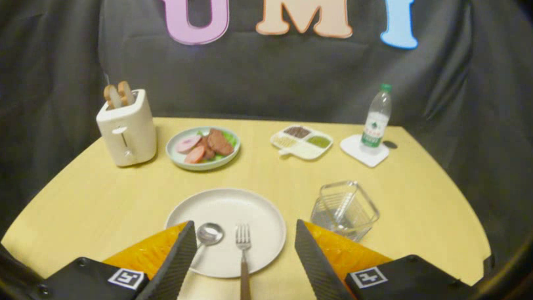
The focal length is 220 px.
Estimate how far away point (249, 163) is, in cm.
55.1
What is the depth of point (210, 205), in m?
0.40
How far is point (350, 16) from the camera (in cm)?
59.6
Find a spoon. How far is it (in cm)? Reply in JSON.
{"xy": [211, 232], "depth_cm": 33.2}
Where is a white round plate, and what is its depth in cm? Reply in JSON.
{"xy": [176, 156], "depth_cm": 56.2}
